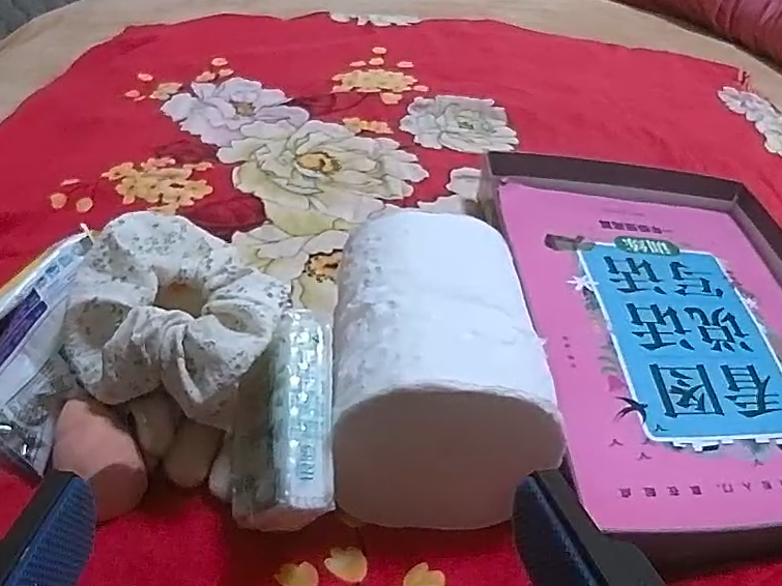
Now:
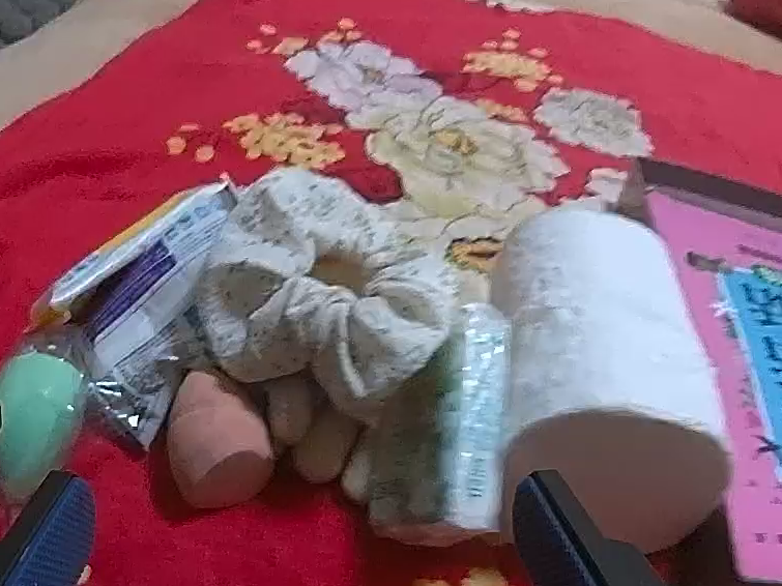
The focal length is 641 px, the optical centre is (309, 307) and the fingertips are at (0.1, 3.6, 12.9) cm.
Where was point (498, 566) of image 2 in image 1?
[358, 545]
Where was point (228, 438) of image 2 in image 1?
[99, 455]
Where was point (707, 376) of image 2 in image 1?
[529, 346]
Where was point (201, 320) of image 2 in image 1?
[69, 355]
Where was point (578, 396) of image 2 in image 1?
[387, 379]
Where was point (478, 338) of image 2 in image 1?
[299, 339]
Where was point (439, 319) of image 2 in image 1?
[263, 327]
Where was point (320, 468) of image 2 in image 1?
[188, 474]
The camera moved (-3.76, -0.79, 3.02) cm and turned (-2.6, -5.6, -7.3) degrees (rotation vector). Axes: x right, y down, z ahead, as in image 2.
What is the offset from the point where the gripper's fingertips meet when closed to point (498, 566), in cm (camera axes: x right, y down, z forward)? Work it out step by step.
In image 1: (358, 545)
Lens distortion: too large to triangulate
Estimated depth: about 21.4 cm
Right of the camera: about 7.0 cm
Down from the camera: about 9.5 cm
Offset = (right, down, depth) - fingertips = (7.0, 9.5, 21.4) - (0.1, 3.6, 12.9) = (6.9, 5.9, 8.5) cm
Is that point where the fingertips would close? no
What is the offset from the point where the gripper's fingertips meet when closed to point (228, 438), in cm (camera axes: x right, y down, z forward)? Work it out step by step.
In image 1: (99, 455)
Lens distortion: too large to triangulate
Estimated depth: about 22.2 cm
Right of the camera: about -2.9 cm
Down from the camera: about 4.7 cm
Offset = (right, down, depth) - fingertips = (-2.9, 4.7, 22.2) - (0.1, 3.6, 12.9) = (-3.0, 1.1, 9.3) cm
Is that point where the fingertips would close? no
